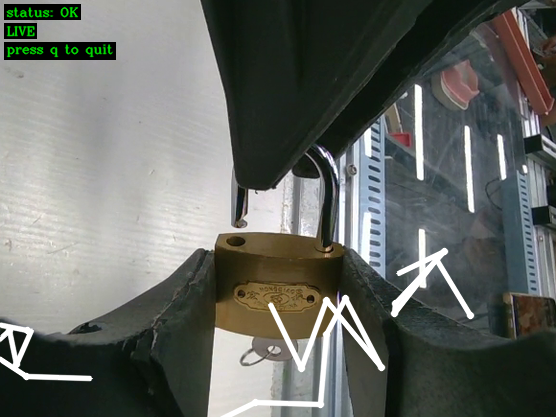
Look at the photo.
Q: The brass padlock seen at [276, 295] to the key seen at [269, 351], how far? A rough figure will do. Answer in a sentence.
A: From the brass padlock seen at [276, 295] to the key seen at [269, 351] it is 4 cm.
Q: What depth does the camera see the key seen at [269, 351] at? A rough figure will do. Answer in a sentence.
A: The distance between the lens and the key seen at [269, 351] is 17 cm.
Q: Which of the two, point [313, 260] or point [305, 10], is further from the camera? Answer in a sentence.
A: Comparing point [313, 260] with point [305, 10], the object at greater depth is point [313, 260].
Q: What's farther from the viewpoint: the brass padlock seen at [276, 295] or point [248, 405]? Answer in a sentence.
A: Of the brass padlock seen at [276, 295] and point [248, 405], the camera is farther from point [248, 405].
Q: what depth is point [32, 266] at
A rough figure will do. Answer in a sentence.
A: From the viewpoint of this photo, point [32, 266] is 20 cm away.
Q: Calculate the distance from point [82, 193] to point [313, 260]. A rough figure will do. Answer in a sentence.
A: A string stretched from point [82, 193] to point [313, 260] would measure 15 cm.
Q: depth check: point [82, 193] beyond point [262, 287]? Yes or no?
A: Yes.
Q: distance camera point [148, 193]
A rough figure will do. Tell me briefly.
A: The camera depth at point [148, 193] is 24 cm.
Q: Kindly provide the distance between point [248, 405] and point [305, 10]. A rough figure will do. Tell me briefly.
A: Point [248, 405] and point [305, 10] sit about 25 cm from each other.
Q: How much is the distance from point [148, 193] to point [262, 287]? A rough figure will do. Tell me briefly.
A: The straight-line distance between point [148, 193] and point [262, 287] is 13 cm.
